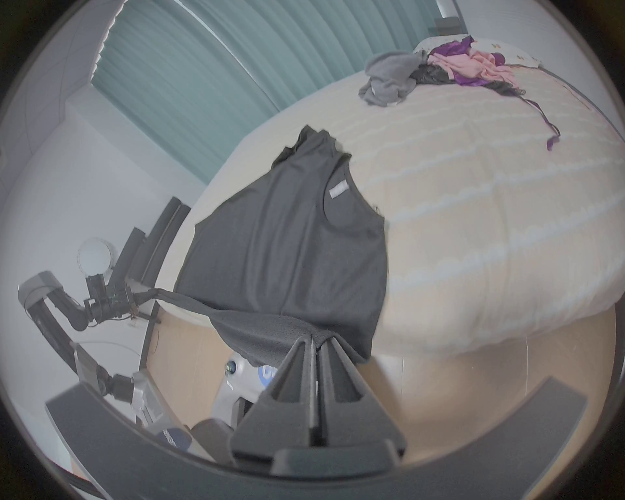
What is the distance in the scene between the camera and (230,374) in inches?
14.91

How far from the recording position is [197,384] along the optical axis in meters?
0.778

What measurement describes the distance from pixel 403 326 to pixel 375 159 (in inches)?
9.82

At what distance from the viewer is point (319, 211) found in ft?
0.828

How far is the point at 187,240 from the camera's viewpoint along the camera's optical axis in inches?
24.44

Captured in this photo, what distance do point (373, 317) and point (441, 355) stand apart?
0.079 metres

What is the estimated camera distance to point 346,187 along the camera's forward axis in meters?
0.247

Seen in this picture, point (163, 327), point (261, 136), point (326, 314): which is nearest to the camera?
point (326, 314)

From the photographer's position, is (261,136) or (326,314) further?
(261,136)

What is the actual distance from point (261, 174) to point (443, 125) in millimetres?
472

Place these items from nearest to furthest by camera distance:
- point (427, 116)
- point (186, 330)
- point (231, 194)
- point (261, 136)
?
point (427, 116) → point (231, 194) → point (261, 136) → point (186, 330)

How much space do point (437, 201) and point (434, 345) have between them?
0.155 metres

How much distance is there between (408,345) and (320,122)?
0.609 metres

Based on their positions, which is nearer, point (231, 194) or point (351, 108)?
point (351, 108)

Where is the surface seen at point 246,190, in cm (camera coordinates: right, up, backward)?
(-19.1, 17.3, -45.7)

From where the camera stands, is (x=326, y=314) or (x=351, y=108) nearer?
(x=326, y=314)

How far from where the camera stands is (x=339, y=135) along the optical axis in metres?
0.352

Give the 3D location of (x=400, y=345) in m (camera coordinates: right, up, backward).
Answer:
(0.086, -0.092, -0.139)

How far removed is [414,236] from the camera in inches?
6.46

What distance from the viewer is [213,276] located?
328 mm

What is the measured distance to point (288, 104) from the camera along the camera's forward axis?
1307mm

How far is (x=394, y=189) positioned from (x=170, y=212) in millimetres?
2571

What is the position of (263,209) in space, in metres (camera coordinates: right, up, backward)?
(-0.102, 0.085, -0.344)
